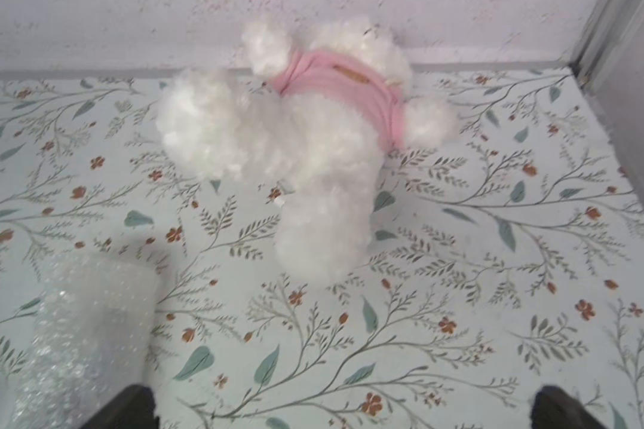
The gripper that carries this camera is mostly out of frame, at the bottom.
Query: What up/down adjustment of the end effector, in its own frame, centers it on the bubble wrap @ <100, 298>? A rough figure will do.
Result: Shift 13 cm down.
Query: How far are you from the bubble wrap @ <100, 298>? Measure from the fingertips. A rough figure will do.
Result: I estimate 30 cm.
